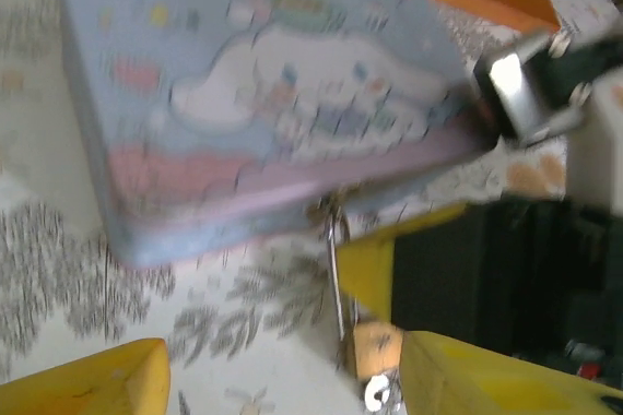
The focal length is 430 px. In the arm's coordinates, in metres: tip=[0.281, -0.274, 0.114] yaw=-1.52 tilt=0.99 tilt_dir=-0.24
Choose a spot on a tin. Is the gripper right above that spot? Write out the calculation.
Tin: pixel (251, 102)
Where the gripper would land: (191, 387)
Offset right in the picture ≈ -0.003 m
Offset up in the picture ≈ 0.087 m
Picture right, in the arm's axes = (cos(yaw), sin(yaw)) = (cos(-1.52), sin(-1.52)) = (0.051, -0.999)
Picture up, in the arm's axes = (-sin(yaw), cos(yaw)) = (0.999, 0.051)
Move = offset right × picture right + offset up × picture up = -0.003 × (0.051, -0.999) + 0.087 × (0.999, 0.051) = (0.087, 0.007) m
New position = tip + move = (0.281, -0.274) + (0.087, 0.007) = (0.368, -0.267) m
Length of the move = √(0.087² + 0.007²) = 0.087 m
Lined up (within 0.02 m)? 0.087 ≥ 0.02, so no
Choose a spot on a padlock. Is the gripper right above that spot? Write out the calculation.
Padlock: pixel (375, 346)
Where the gripper would land: (191, 387)
Offset right in the picture ≈ 0.079 m
Offset up in the picture ≈ 0.017 m
Picture right, in the arm's axes = (cos(yaw), sin(yaw)) = (cos(-1.52), sin(-1.52)) = (0.051, -0.999)
Picture up, in the arm's axes = (-sin(yaw), cos(yaw)) = (0.999, 0.051)
Move = offset right × picture right + offset up × picture up = 0.079 × (0.051, -0.999) + 0.017 × (0.999, 0.051) = (0.021, -0.078) m
New position = tip + move = (0.281, -0.274) + (0.021, -0.078) = (0.302, -0.352) m
Length of the move = √(0.021² + (-0.078)²) = 0.081 m
Lined up (within 0.02 m)? 0.081 ≥ 0.02, so no
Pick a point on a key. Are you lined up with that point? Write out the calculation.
Key: pixel (378, 392)
Where the gripper would land: (191, 387)
Offset right in the picture ≈ 0.089 m
Offset up in the picture ≈ -0.002 m
Picture right, in the arm's axes = (cos(yaw), sin(yaw)) = (cos(-1.52), sin(-1.52)) = (0.051, -0.999)
Picture up, in the arm's axes = (-sin(yaw), cos(yaw)) = (0.999, 0.051)
Move = offset right × picture right + offset up × picture up = 0.089 × (0.051, -0.999) + (-0.002) × (0.999, 0.051) = (0.003, -0.089) m
New position = tip + move = (0.281, -0.274) + (0.003, -0.089) = (0.284, -0.363) m
Length of the move = √(0.003² + (-0.089)²) = 0.089 m
Lined up (within 0.02 m)? 0.089 ≥ 0.02, so no
